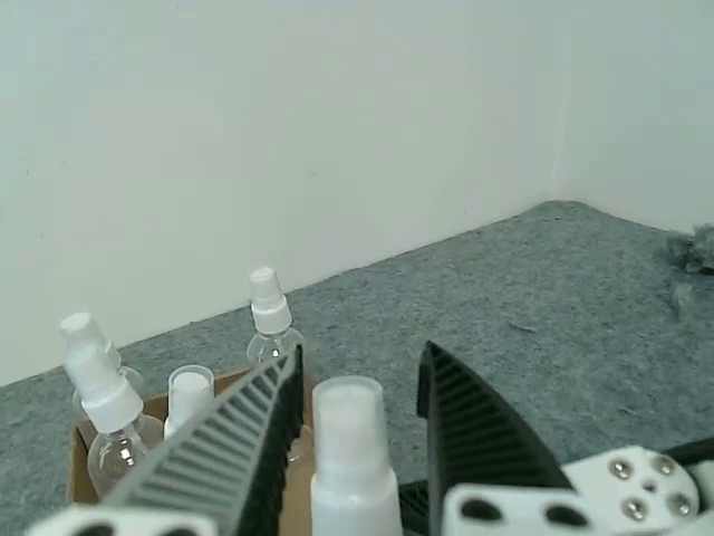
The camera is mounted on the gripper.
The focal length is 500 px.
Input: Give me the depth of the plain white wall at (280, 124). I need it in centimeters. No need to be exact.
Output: 50
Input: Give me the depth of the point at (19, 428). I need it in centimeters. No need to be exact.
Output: 36
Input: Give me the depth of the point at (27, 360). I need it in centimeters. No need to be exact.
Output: 47
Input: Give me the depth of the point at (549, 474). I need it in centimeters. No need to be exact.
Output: 7
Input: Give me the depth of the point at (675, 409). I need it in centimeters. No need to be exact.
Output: 33
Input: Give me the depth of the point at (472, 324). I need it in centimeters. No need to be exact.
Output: 41
